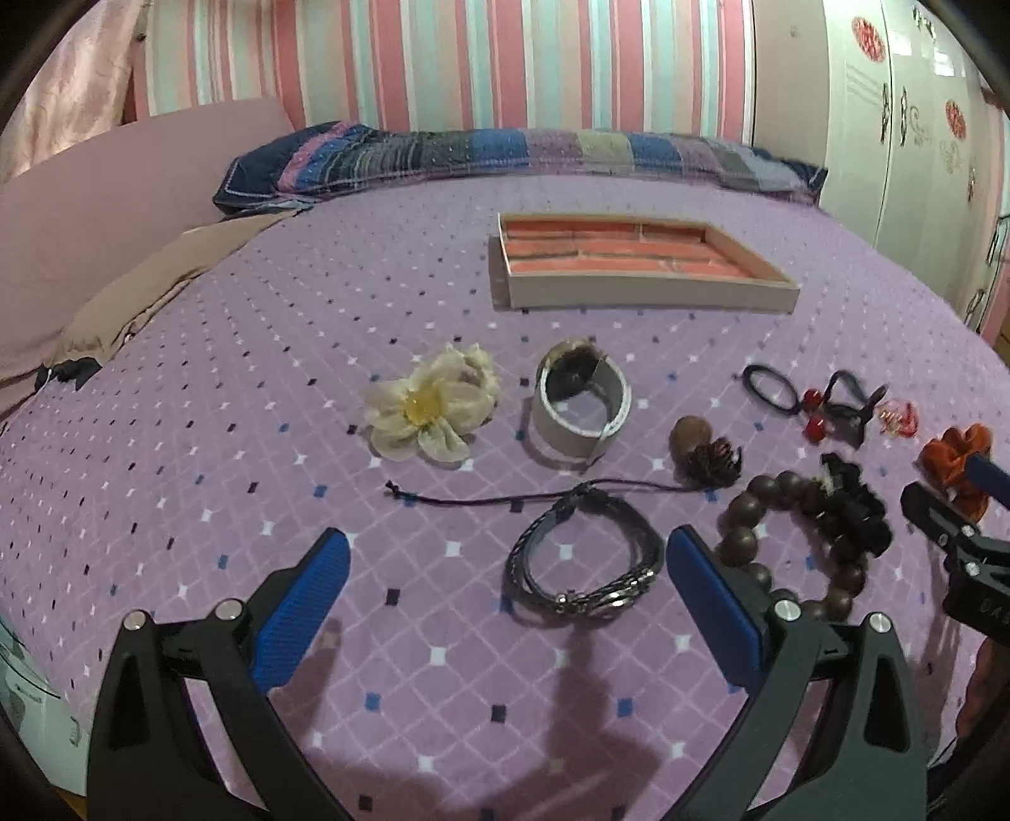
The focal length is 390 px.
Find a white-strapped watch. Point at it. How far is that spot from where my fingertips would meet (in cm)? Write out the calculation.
Where the fingertips would meet: at (504, 515), depth ≈ 13.1 cm
White-strapped watch: at (573, 366), depth ≈ 23.8 cm
Ahead = object depth − fingertip depth = 23.8 − 13.1 = 10.7 cm
Right of the fingertips ≈ 4.3 cm
Down from the fingertips ≈ -6.4 cm
Distance = √(ahead² + right² + down²) = √(10.7² + 4.3² + (-6.4)²) = 13.2 cm
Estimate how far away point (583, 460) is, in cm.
21.2
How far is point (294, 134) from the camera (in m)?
1.14
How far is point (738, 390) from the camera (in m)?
0.25
